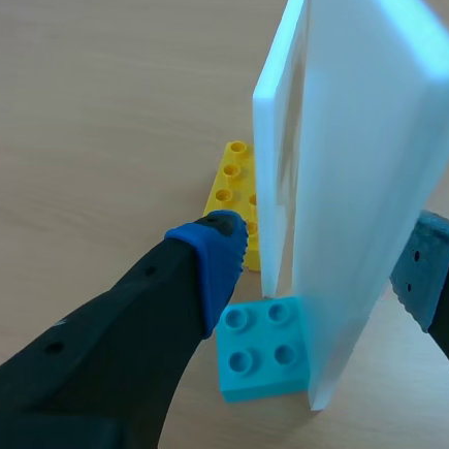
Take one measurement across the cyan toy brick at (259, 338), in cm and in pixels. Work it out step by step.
True span ≈ 3.5 cm
Edges: (255, 301), (267, 397)
Span in pixels = √((267 - 255)² + (397 - 301)²) = 97 px
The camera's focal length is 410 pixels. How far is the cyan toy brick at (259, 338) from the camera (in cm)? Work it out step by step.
Depth = focal length · true span / span in pixels = 410 · 3.5 / 97 = 14.8 cm
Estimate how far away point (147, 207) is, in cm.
21.0
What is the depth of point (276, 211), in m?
0.127
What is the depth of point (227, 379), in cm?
14.3
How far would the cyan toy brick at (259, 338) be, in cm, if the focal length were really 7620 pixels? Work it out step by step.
Depth = focal length · true span / span in pixels = 7620 · 3.5 / 97 = 274.9 cm
